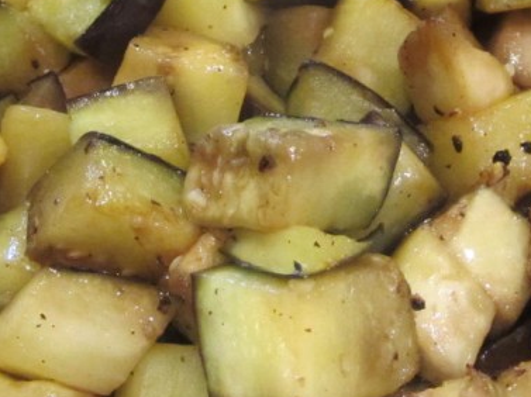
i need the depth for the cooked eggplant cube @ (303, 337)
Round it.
0.22 meters
